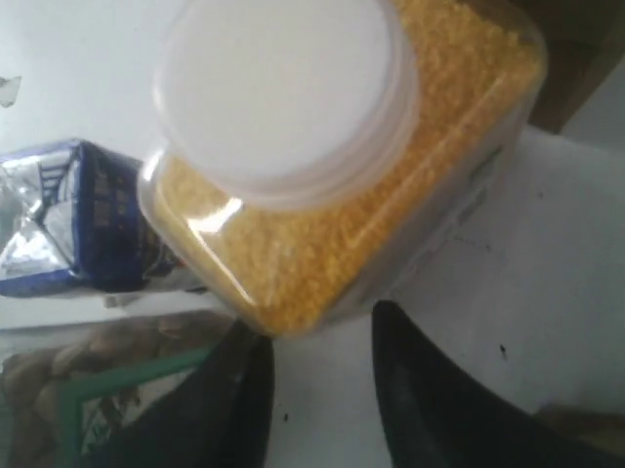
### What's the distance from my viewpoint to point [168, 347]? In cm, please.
18cm.

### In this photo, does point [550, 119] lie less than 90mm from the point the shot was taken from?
No.

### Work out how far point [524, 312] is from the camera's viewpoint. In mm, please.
197mm.

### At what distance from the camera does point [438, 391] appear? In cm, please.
8cm.

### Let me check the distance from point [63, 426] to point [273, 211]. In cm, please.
9cm.

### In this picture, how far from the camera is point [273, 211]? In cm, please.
9cm.

